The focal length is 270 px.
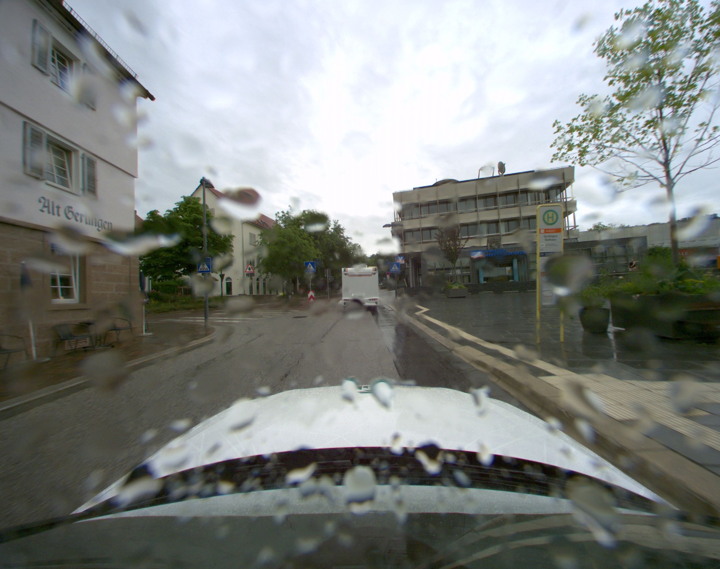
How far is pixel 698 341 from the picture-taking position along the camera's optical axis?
5037 mm

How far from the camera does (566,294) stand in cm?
681

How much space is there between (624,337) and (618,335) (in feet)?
0.95

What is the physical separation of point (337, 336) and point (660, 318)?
749 cm

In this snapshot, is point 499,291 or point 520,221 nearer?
point 499,291

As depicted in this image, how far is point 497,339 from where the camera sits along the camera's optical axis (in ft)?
21.7

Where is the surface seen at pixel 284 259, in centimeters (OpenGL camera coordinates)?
(-685, 192, -2293)

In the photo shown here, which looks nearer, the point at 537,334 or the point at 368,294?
the point at 537,334

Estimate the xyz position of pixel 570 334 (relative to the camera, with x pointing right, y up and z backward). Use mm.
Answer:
(4913, -1228, -6458)

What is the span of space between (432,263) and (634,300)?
26900 millimetres

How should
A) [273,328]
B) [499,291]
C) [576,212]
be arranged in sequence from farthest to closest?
[576,212] > [499,291] > [273,328]

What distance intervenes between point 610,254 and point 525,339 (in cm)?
3105

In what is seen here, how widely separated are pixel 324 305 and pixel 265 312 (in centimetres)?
537

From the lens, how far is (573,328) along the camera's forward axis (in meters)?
7.16

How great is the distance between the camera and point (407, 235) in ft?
129

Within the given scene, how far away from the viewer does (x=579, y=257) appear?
94.6 ft

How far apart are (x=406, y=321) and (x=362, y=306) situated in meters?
4.96

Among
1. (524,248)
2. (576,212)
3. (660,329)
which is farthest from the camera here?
(576,212)

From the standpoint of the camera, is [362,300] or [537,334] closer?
[537,334]

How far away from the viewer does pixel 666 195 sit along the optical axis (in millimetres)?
6002

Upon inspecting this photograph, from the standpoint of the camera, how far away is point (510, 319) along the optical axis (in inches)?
367

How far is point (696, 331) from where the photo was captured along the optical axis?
17.7 feet

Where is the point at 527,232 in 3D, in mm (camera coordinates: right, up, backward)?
(20810, 6320, -34616)
